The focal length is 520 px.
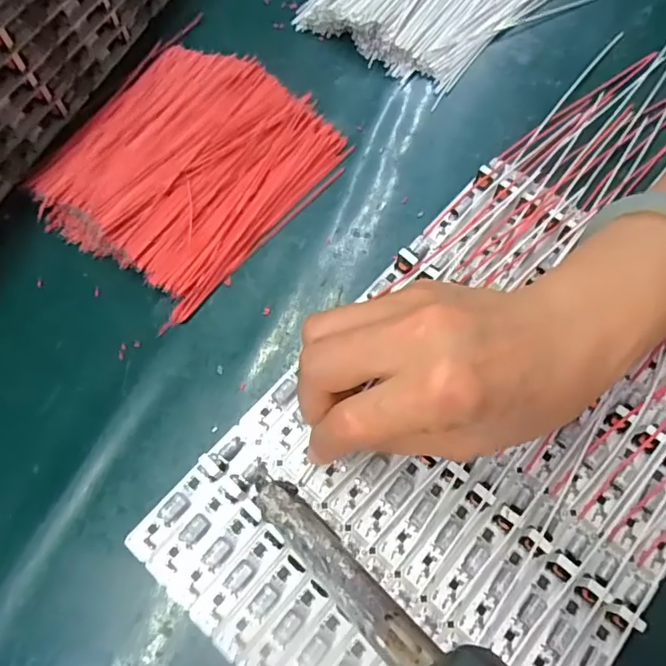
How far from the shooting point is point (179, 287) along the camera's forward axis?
0.287 m

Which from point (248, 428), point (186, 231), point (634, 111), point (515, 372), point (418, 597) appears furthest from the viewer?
point (634, 111)

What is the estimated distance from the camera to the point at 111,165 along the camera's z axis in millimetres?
297

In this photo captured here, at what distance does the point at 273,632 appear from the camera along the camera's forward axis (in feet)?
0.736

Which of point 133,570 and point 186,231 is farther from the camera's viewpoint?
point 186,231

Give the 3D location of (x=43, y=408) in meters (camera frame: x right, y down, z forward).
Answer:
(-0.147, 0.038, 0.265)

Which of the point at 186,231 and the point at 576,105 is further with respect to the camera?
the point at 576,105

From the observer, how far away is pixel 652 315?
20.9 centimetres

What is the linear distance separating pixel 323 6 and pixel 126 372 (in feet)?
0.905

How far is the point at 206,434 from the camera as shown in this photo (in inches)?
10.38

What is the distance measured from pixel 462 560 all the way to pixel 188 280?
0.654ft

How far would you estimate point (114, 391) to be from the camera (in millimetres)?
270

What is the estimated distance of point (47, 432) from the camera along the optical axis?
26.0cm

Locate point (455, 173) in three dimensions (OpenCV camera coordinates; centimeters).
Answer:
(7.6, -9.9, 32.3)

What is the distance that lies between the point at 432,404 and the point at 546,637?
0.131 m

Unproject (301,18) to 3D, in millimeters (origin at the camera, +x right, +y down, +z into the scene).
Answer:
(-22, -221, 366)

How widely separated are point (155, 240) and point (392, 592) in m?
0.217

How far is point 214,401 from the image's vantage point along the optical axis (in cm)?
26.9

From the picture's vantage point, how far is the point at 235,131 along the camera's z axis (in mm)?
312

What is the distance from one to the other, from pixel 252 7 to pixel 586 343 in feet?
1.100

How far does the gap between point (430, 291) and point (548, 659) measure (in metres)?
0.166

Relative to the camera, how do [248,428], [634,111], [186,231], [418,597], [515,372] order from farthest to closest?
[634,111] > [186,231] > [248,428] > [418,597] > [515,372]

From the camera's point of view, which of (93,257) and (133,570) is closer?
(133,570)
